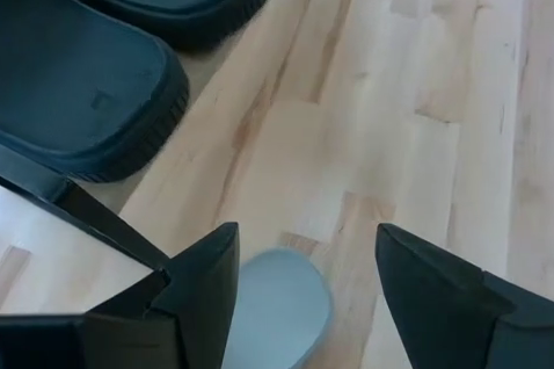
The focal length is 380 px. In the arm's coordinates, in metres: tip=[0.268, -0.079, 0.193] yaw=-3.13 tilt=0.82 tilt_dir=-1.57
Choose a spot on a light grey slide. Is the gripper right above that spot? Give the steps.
Light grey slide: pixel (271, 308)
Spot straight below the gripper: (287, 311)
Error right in the picture ≈ -0.011 m
Error up in the picture ≈ 0.002 m
Picture right, in the arm's axes = (cos(yaw), sin(yaw)) = (cos(-3.13), sin(-3.13)) = (-1.000, -0.012)
Picture up, in the arm's axes = (-sin(yaw), cos(yaw)) = (0.012, -1.000)
Move = error right · picture right + error up · picture up = -0.011 · (-1.000, -0.012) + 0.002 · (0.012, -1.000) = (0.011, -0.002) m
New position = tip + move = (0.268, -0.079) + (0.011, -0.002) = (0.279, -0.081) m
Length of the move = √(0.011² + (-0.002)²) = 0.011 m
Lined up (within 0.02 m)? 0.011 < 0.02, so yes
